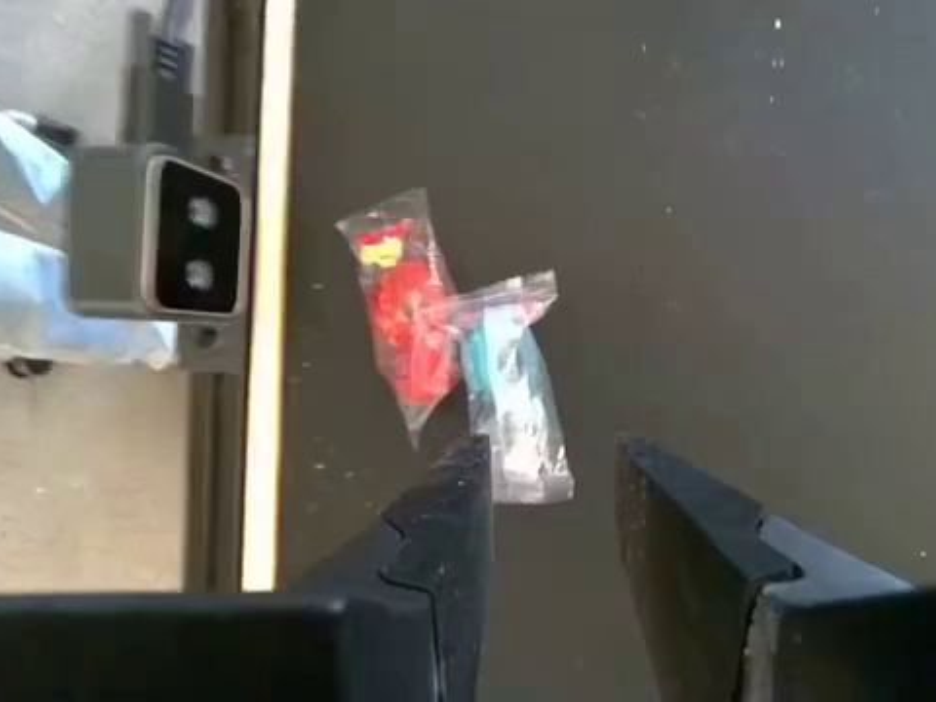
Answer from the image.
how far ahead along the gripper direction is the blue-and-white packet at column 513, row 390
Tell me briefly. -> About 3.5 inches, forward only.
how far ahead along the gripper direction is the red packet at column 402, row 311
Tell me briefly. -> About 3.8 inches, forward only.
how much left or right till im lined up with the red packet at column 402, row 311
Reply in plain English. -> Roughly 1.7 inches to the left for the red packet at column 402, row 311.
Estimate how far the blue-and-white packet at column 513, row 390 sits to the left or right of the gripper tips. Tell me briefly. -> 0.3 inches to the left, approximately.
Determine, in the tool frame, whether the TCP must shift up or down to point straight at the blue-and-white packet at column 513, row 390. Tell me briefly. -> It's down.
